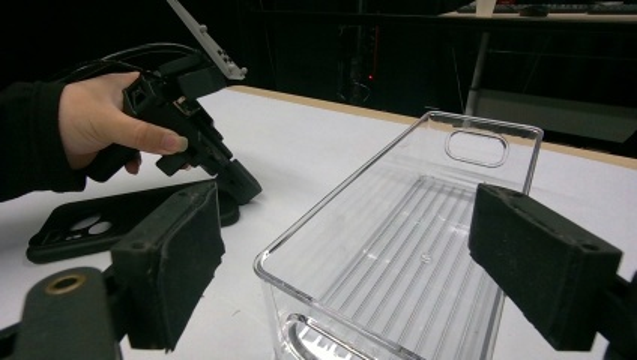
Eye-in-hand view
How far is point x=202, y=165 located from point x=613, y=290?
(A) 27.0 cm
(B) 18.0 cm
Answer:
(A) 27.0 cm
Between point x=613, y=290 and point x=376, y=308, what's closest to the camera?
(A) point x=376, y=308
(B) point x=613, y=290
Answer:
(B) point x=613, y=290
please estimate depth for point x=532, y=78
(A) 148.5 cm
(B) 267.4 cm
Answer:
(A) 148.5 cm
Relative to the camera, is the case at pixel x=96, y=221 nearer than point x=223, y=324?
(A) Yes
(B) No
Answer:
(B) No
From the camera's point of view, how much farther is point x=492, y=117 than point x=202, y=165?
(A) 130.3 cm
(B) 212.4 cm
Answer:
(A) 130.3 cm
